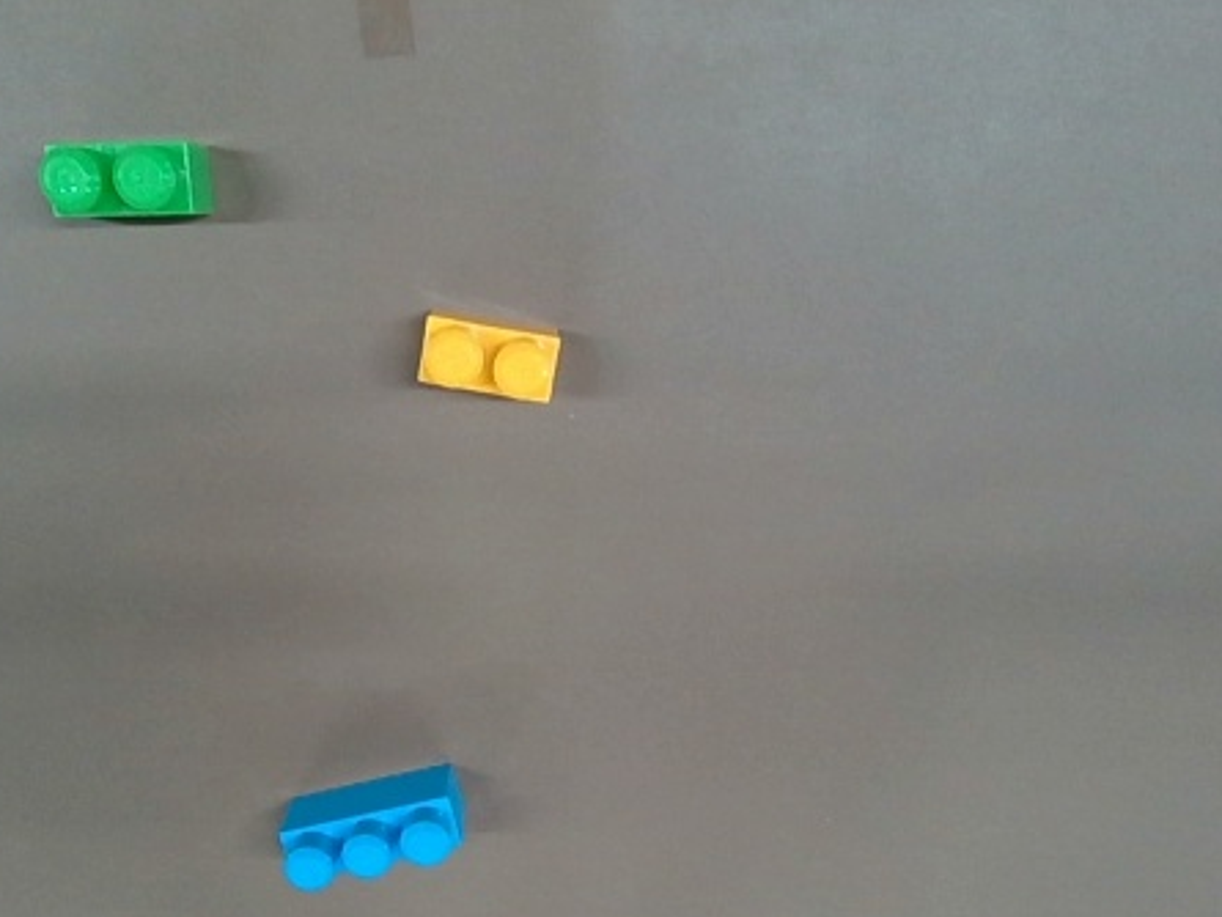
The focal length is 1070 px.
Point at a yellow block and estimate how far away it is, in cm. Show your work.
Location: (470, 355)
Edges: (424, 348), (557, 369)
Size in the image = √((557 - 424)² + (369 - 348)²) = 135 px
Actual size ≈ 6.1 cm
Distance = focal length · actual size / size in the image = 1070 · 6.1 / 135 = 48.3 cm
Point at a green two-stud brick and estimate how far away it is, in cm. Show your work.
Location: (111, 177)
Edges: (126, 141), (126, 215)
Size in the image = 215 - 141 = 74 px
Actual size ≈ 3.0 cm
Distance = focal length · actual size / size in the image = 1070 · 3.0 / 74 = 43.4 cm
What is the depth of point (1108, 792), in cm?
60.7
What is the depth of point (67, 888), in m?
0.624
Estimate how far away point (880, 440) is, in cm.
54.3
